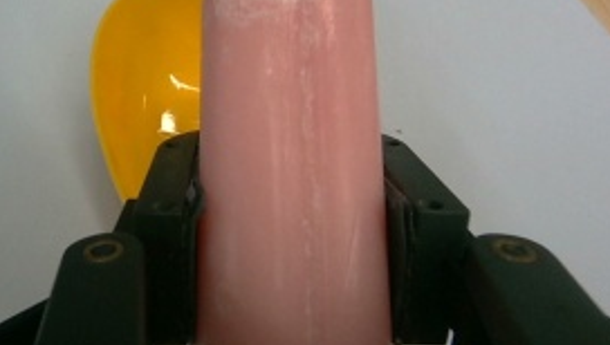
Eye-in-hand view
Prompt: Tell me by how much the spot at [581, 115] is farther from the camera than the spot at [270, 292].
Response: About 6.7 inches.

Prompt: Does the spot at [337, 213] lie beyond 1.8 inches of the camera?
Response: Yes.

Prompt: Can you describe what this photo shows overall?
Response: A dark gripper is seen from above with a long, smooth pink object between its two fingers. Behind it, a shiny yellow-orange object with a rounded edge rests on a pale surface. A bit of tan shows in the top right corner.

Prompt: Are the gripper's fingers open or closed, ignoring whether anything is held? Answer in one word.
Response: Open

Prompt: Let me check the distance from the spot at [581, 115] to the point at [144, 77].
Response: About 7.9 inches.

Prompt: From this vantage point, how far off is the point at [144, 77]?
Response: About 6.3 inches.

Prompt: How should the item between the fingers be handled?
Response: Hold it steadily with a gentle, even grip so it isn't squashed or dropped.

